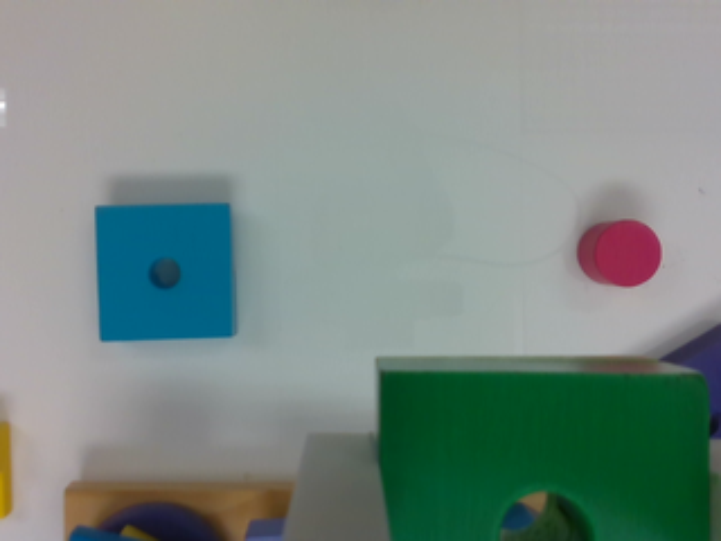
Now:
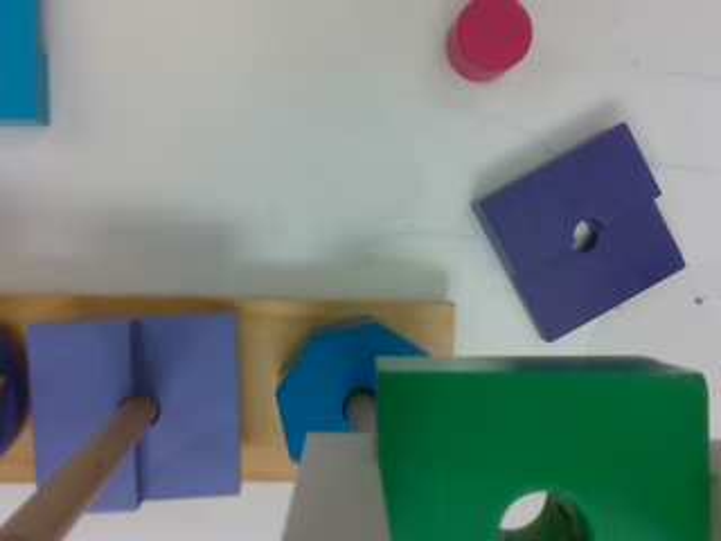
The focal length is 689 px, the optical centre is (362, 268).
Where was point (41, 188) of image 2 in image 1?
[230, 388]
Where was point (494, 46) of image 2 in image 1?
[627, 266]
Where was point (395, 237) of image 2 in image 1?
hidden
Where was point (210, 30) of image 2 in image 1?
[372, 249]
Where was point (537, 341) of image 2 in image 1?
hidden
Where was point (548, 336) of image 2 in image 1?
hidden
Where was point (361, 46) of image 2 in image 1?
[502, 257]
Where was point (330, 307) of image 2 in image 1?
hidden
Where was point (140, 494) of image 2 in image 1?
out of view
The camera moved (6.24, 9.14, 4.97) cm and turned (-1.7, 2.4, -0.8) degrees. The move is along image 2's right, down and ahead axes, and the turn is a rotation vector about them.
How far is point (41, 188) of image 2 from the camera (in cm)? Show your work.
Match in image 1: (230, 388)
Lens distortion: small
Corrected for the turn = (230, 388) rotated by (1.7, -2.4, 0.8) degrees = (199, 366)
Parallax in y = 366 − 188 = 178 px
Pixels from centre = 366 − 268 = 98 px
Depth = (focal length × move down − pixels from centre × move ahead) / parallax = (689 × 9.14 − 98 × 4.97) / 178 = (6297.46 − 487.06) / 178 = 5810.4 / 178 = 32.6 cm
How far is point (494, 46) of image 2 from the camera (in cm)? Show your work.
Match in image 1: (627, 266)
Lens distortion: small
Corrected for the turn = (627, 266) rotated by (1.7, -2.4, 0.8) degrees = (595, 249)
Parallax in y = 249 − 46 = 203 px
Pixels from centre = 249 − 268 = -19 px
Depth = (focal length × move down − pixels from centre × move ahead) / parallax = (689 × 9.14 − (-19) × 4.97) / 203 = (6297.46 − (-94.43)) / 203 = 6391.89 / 203 = 31.5 cm
